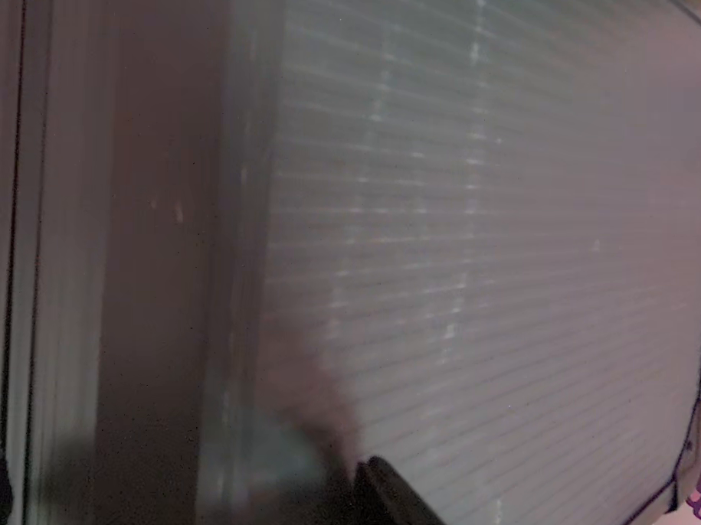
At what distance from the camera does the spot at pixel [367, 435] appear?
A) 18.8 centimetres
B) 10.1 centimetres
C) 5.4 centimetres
B
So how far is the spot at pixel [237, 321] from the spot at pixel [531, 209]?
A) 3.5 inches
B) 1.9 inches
A
